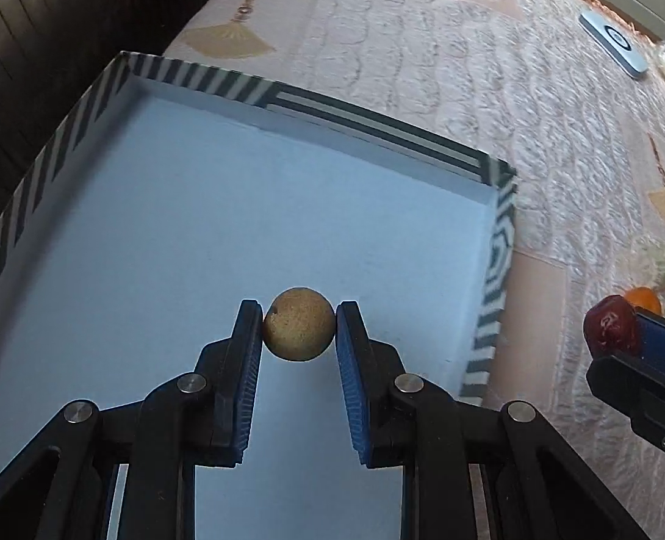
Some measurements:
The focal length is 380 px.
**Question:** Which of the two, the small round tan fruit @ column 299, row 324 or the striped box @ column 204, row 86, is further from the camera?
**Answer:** Looks like the striped box.

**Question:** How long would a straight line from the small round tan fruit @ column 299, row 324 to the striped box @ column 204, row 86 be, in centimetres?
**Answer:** It's about 14.1 centimeters.

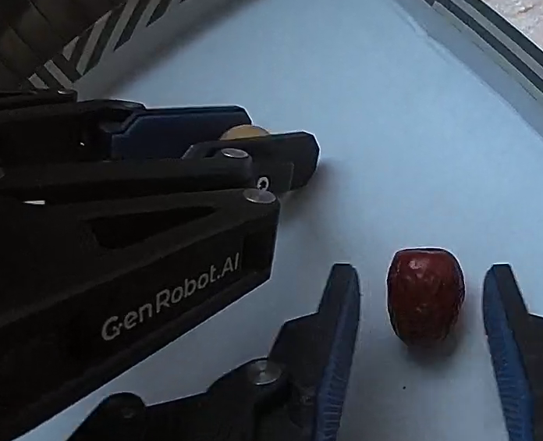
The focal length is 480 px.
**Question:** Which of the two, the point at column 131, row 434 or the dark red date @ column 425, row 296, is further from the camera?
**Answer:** Looks like the dark red date @ column 425, row 296.

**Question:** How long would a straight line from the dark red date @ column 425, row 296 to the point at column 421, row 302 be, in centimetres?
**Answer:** It's about 0.2 centimeters.

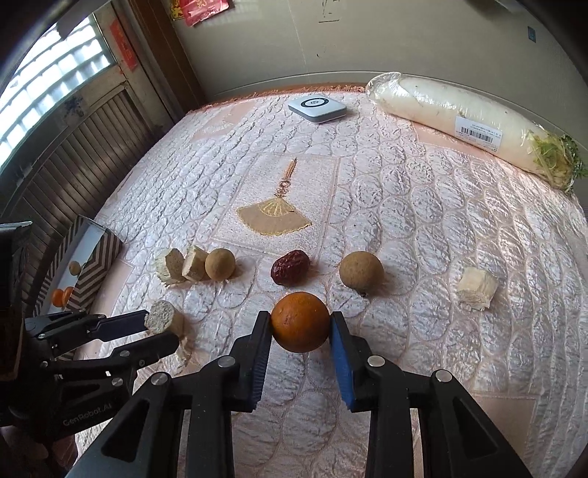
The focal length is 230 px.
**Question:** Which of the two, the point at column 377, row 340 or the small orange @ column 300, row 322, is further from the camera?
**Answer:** Looks like the point at column 377, row 340.

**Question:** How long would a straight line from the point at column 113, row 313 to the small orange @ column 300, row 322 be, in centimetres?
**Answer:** It's about 22.1 centimeters.

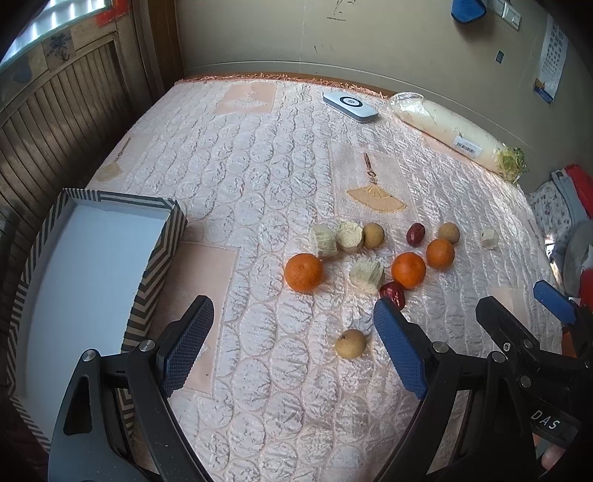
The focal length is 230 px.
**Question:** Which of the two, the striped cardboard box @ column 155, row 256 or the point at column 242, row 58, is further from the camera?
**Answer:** Looks like the point at column 242, row 58.

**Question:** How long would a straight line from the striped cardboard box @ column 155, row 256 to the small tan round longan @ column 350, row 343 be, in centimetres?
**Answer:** It's about 16.9 centimeters.

